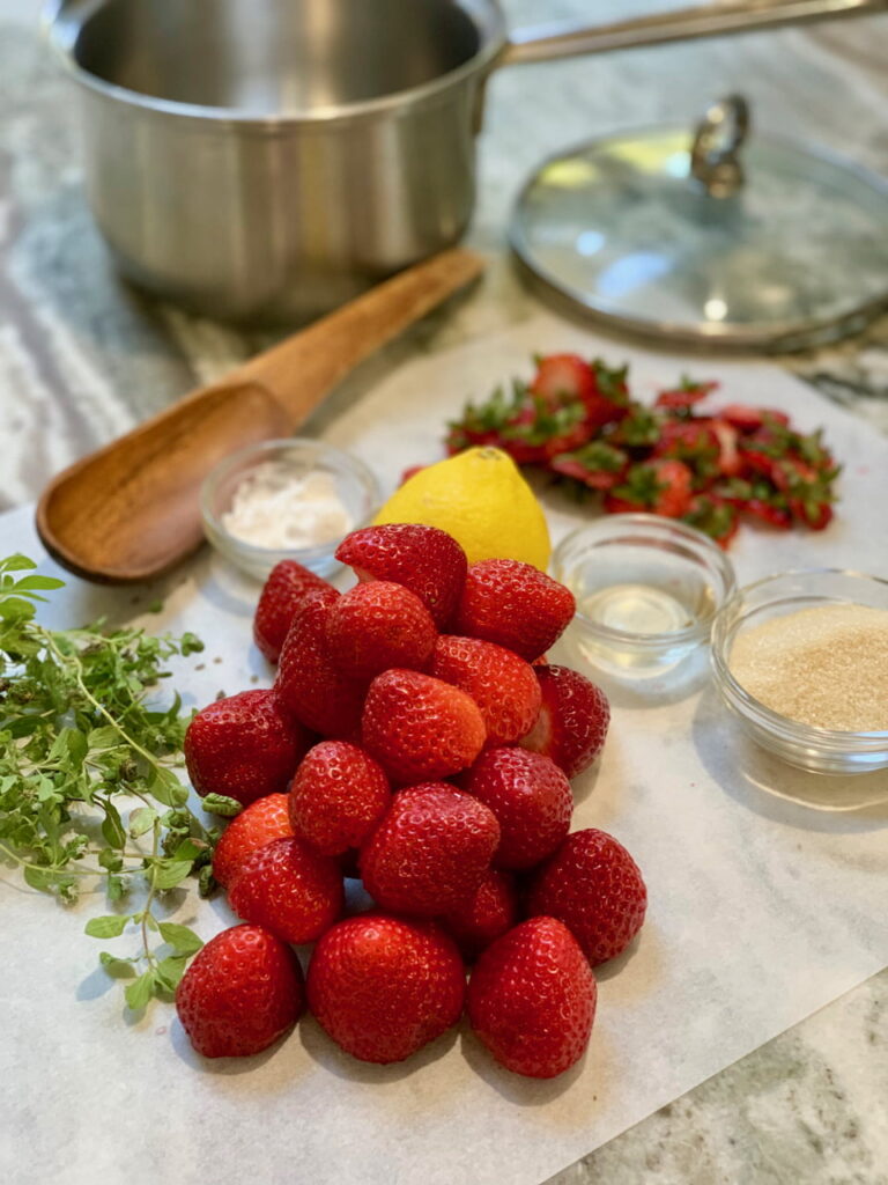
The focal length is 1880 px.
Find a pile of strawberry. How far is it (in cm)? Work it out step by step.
Position in the image: (408, 815)
Opposite edges: (404, 1055), (413, 525)
Apparent size = sqrt((413 - 404)**2 + (1055 - 525)**2) = 530 px
True size ~ 14.6 cm
Distance = focal length * true size / apparent size = 1880 * 14.6 / 530 = 51.8 cm
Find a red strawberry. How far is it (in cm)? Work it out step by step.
Position in the image: (533, 999)
Opposite edges: (532, 918), (535, 1077)
Apparent size = sqrt((535 - 532)**2 + (1077 - 918)**2) = 159 px
True size ~ 4.3 cm
Distance = focal length * true size / apparent size = 1880 * 4.3 / 159 = 50.8 cm
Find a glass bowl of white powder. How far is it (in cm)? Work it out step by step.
Position in the image: (286, 505)
Opposite edges: (205, 520), (378, 486)
Apparent size = sqrt((378 - 205)**2 + (520 - 486)**2) = 176 px
True size ~ 6.1 cm
Distance = focal length * true size / apparent size = 1880 * 6.1 / 176 = 65.2 cm
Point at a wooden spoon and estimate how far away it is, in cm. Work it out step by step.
Position in the image: (214, 422)
Opposite edges: (54, 557), (466, 251)
Apparent size = sqrt((466 - 54)**2 + (557 - 251)**2) = 513 px
True size ~ 18.2 cm
Distance = focal length * true size / apparent size = 1880 * 18.2 / 513 = 66.7 cm
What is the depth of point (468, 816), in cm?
49.8
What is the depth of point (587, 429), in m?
0.68
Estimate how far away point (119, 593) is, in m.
0.64
